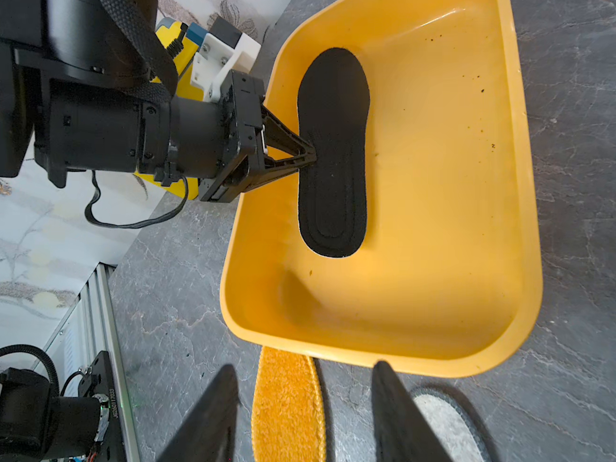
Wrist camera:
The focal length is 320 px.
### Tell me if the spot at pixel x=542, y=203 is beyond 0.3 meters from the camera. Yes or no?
No

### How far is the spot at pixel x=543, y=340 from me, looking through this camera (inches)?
8.4 inches

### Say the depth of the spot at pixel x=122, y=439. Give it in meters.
0.422 meters

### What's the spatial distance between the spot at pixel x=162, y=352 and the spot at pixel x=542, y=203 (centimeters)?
45.8 centimeters

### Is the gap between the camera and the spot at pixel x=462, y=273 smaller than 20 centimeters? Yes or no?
No

